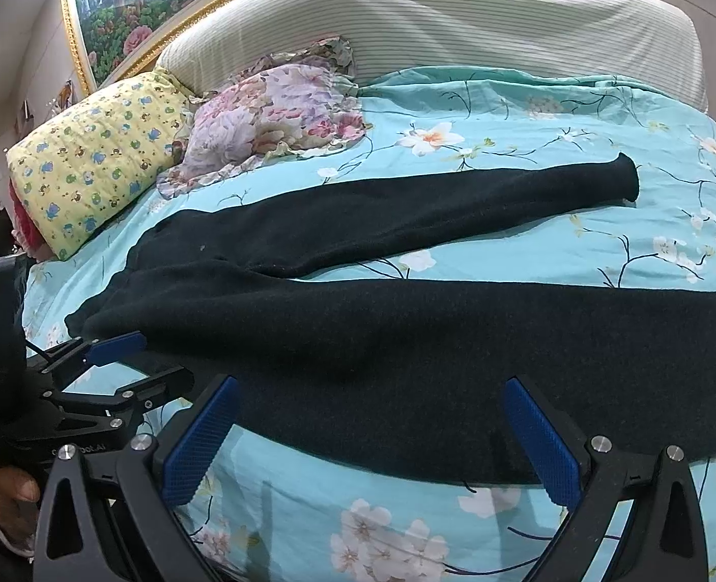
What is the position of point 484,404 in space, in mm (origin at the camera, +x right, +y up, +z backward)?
(60, -54, -133)

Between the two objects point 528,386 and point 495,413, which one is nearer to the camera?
point 528,386

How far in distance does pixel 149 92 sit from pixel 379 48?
59.7cm

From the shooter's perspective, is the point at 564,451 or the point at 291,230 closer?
the point at 564,451

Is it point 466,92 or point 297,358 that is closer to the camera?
point 297,358

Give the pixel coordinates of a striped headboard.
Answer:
[426, 16]

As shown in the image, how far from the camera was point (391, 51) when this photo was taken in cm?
48.3

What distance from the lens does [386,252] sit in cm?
26.5

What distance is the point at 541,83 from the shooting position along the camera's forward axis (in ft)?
1.38

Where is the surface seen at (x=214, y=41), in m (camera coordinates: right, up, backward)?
(-0.356, 0.596, -0.511)

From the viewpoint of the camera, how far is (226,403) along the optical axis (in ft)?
0.33

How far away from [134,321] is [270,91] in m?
0.50

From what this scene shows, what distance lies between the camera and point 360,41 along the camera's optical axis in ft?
1.56

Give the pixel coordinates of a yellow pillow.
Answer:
(95, 159)

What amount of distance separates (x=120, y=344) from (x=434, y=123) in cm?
53.6

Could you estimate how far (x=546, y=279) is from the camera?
18.1 cm

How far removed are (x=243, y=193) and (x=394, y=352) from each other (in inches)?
15.89

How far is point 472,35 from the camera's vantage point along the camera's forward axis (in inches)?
16.58

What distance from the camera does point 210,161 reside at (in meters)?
0.56
